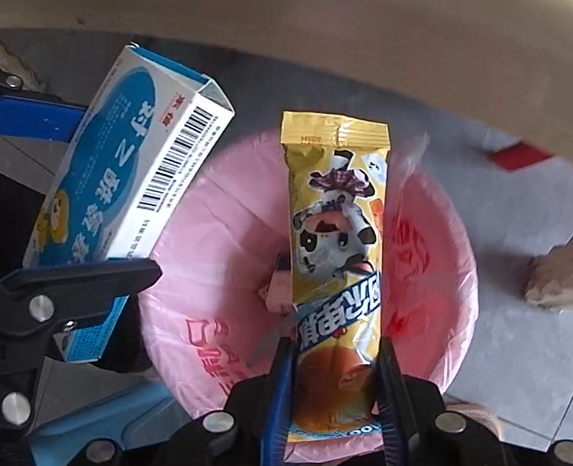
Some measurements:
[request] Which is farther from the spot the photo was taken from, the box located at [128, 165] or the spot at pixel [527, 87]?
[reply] The spot at pixel [527, 87].
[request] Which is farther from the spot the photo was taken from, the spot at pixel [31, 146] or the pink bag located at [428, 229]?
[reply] The spot at pixel [31, 146].
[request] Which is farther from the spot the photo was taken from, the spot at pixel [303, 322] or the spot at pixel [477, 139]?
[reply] The spot at pixel [477, 139].
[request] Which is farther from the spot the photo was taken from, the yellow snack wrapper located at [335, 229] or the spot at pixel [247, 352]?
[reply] The spot at pixel [247, 352].
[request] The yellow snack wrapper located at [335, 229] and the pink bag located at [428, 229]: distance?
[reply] 210 mm.
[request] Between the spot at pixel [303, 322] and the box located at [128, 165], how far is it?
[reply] 74 mm.
